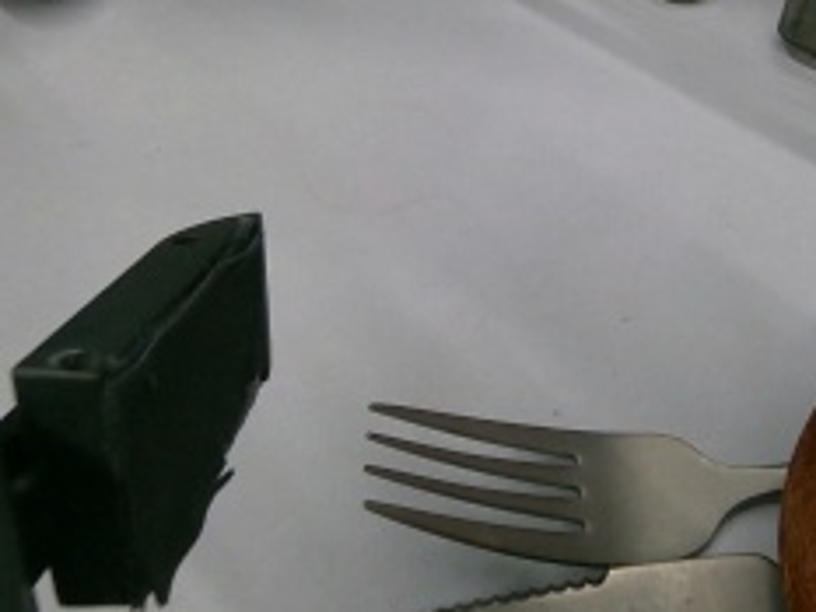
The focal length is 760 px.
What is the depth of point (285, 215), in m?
0.183
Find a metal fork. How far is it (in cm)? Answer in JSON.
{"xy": [649, 498], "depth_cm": 13.1}
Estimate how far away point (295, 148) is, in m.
0.198
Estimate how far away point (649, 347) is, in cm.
15.3
